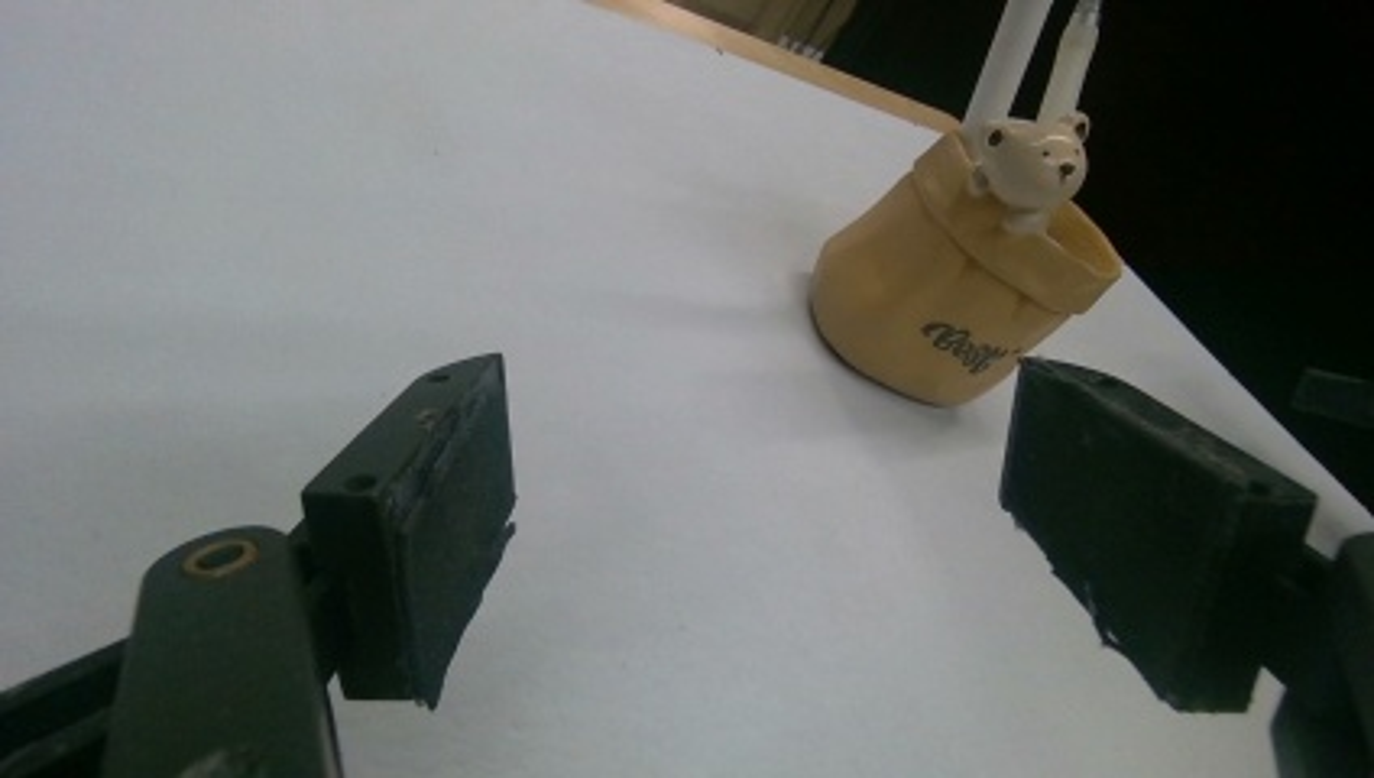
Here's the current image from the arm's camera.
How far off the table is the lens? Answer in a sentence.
The camera is at 127 mm.
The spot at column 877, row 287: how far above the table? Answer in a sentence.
It's 30 mm up.
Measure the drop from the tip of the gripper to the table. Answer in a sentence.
The tips are 58 mm up.
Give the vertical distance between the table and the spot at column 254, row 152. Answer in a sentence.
Its height is 0 mm.
